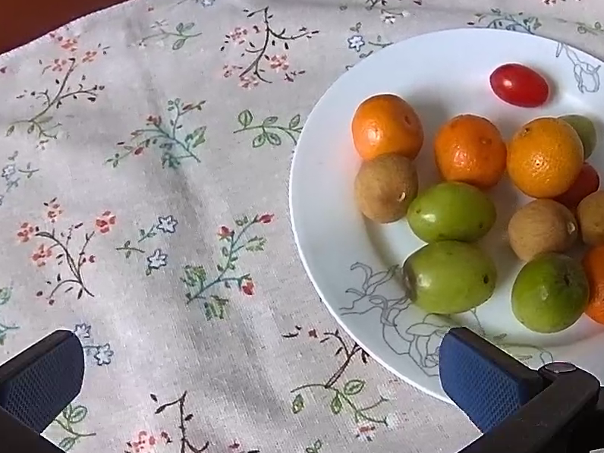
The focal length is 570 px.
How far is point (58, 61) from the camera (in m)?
0.323
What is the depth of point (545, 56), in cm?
27.2
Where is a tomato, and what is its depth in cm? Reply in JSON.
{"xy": [517, 83], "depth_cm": 25.5}
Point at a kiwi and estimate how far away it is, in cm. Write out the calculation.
Position in the image: (385, 183)
Opposite edges: (386, 154), (386, 222)
Size in pixels = 222 - 154 = 68 px
True size ≈ 2.8 cm
Depth = focal length × true size / size in pixels = 570 × 2.8 / 68 = 23.5 cm
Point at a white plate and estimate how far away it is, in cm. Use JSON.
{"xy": [352, 258], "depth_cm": 22.3}
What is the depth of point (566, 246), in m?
0.200
